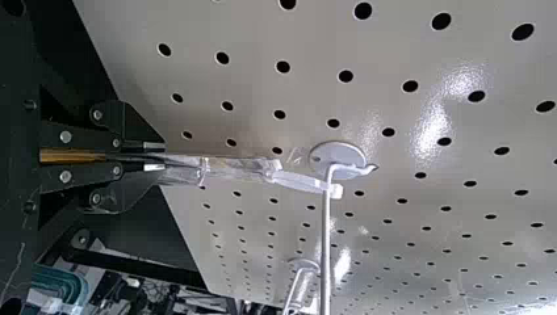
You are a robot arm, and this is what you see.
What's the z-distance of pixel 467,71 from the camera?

4.6 inches

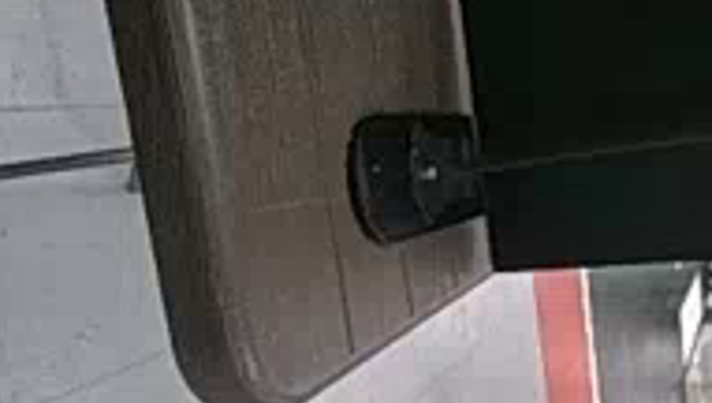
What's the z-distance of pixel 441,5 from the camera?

23.7 inches

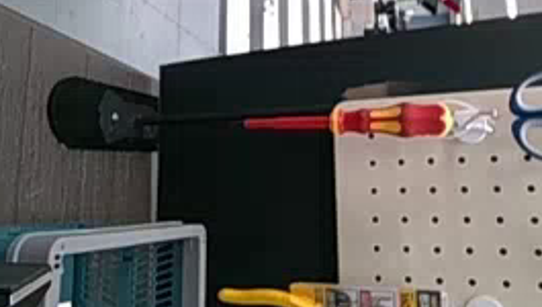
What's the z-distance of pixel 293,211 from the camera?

21.5 inches

